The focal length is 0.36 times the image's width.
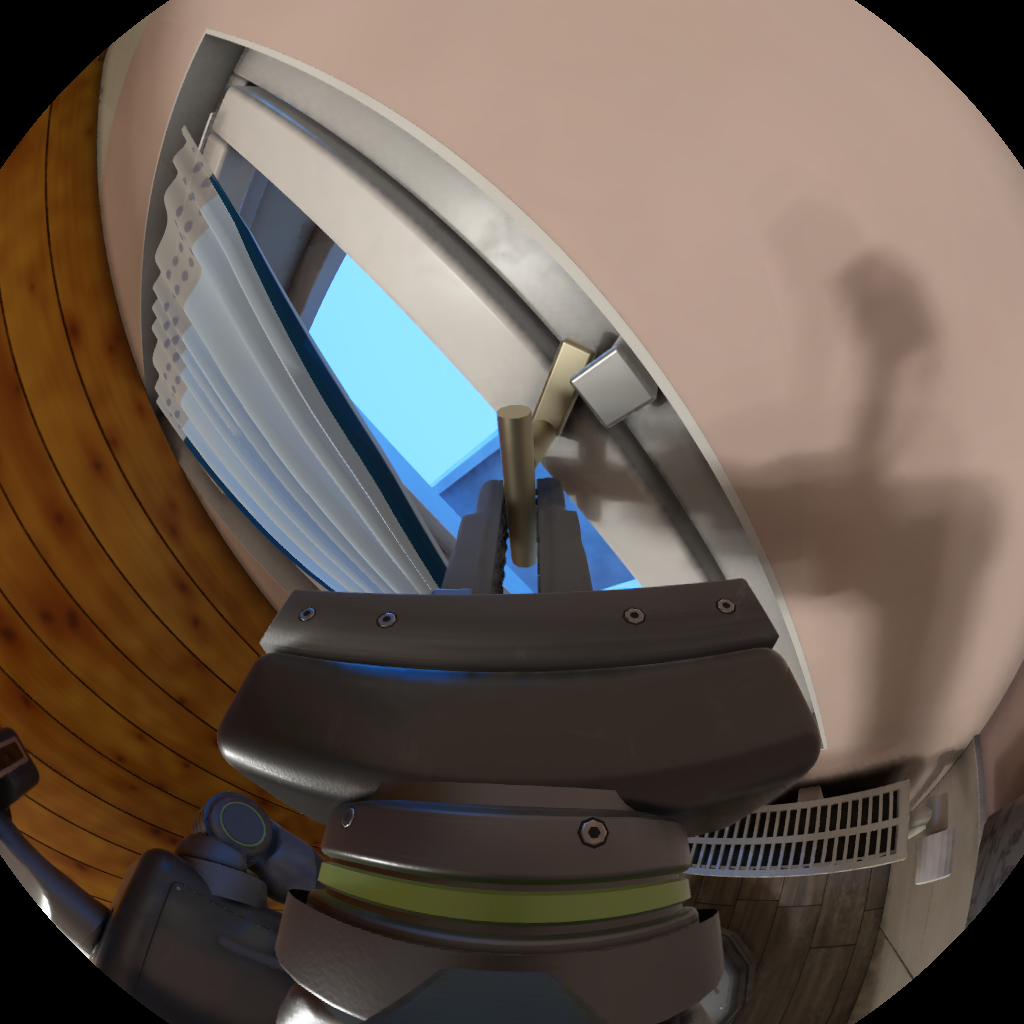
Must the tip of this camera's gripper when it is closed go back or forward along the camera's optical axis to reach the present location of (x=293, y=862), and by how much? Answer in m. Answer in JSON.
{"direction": "forward", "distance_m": 0.083}

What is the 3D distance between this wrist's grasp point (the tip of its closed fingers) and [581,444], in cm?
3.7

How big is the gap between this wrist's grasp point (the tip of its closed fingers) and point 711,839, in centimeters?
46.9

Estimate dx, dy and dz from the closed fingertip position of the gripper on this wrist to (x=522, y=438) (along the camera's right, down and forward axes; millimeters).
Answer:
(-1, -19, -41)

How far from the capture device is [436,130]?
7.7 centimetres

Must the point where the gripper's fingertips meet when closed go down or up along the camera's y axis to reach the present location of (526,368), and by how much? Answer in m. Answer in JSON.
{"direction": "up", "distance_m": 0.056}

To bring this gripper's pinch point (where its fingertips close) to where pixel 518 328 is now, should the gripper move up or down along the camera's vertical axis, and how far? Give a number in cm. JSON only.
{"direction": "up", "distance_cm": 7.1}

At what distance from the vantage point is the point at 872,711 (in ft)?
0.505

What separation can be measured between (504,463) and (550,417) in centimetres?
3.4

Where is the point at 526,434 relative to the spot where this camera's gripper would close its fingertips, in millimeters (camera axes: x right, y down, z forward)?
(0, -20, -41)

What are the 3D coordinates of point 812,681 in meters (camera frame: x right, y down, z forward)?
(0.188, 0.106, 0.162)

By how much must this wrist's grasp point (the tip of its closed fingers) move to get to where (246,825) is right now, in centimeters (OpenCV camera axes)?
(-32.0, 37.9, 8.1)

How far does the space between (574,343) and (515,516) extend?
7.0cm

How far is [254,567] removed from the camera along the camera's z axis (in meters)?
0.446

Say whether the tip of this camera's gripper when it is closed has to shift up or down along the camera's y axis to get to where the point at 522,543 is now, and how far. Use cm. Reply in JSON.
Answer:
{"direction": "down", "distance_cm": 1.9}

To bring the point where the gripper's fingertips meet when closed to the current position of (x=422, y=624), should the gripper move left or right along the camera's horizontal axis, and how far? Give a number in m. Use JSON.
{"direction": "left", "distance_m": 0.023}

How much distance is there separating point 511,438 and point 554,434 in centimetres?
3.5

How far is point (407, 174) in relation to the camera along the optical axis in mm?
121

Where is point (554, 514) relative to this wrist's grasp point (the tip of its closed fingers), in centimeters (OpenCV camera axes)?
(1.0, 0.7, -3.5)

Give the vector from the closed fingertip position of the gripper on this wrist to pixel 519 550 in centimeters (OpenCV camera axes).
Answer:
(-0.1, 2.2, -0.9)
